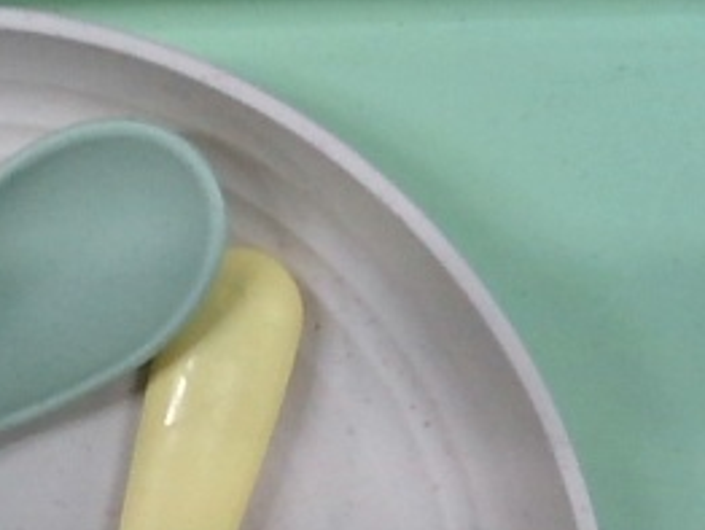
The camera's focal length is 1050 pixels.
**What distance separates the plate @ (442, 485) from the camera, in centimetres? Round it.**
17

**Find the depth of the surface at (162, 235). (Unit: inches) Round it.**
6

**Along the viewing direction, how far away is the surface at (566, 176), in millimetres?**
180

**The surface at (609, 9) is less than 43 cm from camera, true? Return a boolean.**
True

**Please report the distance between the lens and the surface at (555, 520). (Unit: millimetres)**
163

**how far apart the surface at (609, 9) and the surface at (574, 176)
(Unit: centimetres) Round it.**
3

